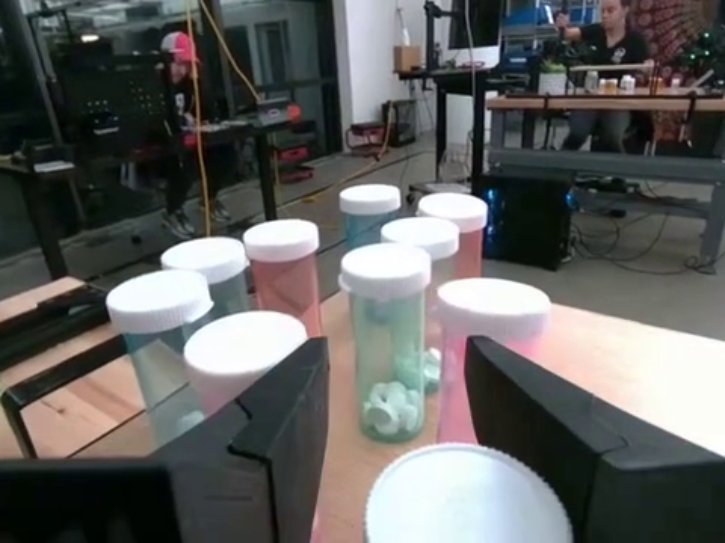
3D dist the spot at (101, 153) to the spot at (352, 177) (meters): 2.66
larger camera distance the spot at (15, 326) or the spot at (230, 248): spot at (15, 326)
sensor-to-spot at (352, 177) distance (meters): 4.46
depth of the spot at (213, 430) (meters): 0.06
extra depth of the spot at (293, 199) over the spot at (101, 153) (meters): 1.90
